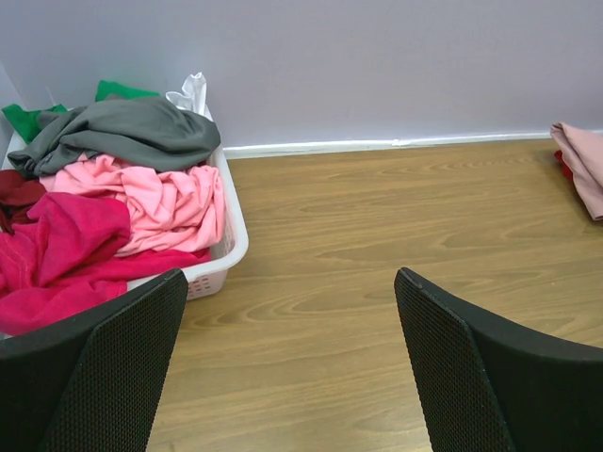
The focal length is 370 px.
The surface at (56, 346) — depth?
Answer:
around 75 mm
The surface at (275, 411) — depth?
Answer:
around 382 mm
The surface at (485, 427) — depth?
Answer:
around 76 mm
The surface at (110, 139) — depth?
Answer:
around 423 mm
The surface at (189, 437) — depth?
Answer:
around 362 mm
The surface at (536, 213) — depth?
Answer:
around 603 mm
